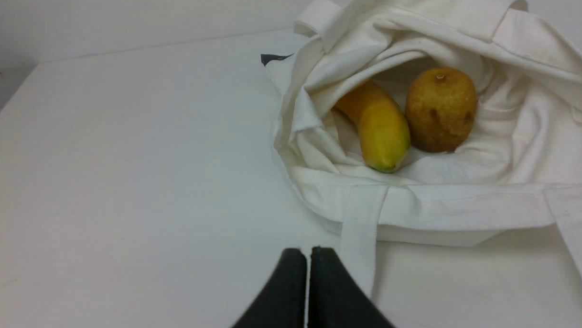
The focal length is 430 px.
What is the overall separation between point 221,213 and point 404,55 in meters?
0.190

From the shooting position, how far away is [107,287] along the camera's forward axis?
0.321 m

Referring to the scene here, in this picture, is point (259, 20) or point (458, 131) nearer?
point (458, 131)

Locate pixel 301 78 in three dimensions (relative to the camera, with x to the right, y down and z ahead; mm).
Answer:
(8, -62, 314)

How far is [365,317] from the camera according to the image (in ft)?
0.264

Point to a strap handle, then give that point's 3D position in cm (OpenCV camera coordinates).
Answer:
[361, 229], at (4.5, 4.2, 27.3)

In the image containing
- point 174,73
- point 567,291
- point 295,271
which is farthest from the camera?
point 174,73

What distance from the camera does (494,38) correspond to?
0.290 meters

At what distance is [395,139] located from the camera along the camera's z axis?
0.299 meters

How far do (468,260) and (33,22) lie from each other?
0.625 m

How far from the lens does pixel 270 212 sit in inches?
13.77

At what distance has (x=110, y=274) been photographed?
0.330 meters

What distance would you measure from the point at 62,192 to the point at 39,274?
0.313ft

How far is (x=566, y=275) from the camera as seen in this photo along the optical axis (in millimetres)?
269

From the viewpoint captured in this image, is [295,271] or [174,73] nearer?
[295,271]

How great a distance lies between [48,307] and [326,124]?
9.50 inches

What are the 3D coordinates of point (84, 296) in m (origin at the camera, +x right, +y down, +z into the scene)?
(-0.151, 0.096, 0.317)

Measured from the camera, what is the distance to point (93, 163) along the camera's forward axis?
439 millimetres
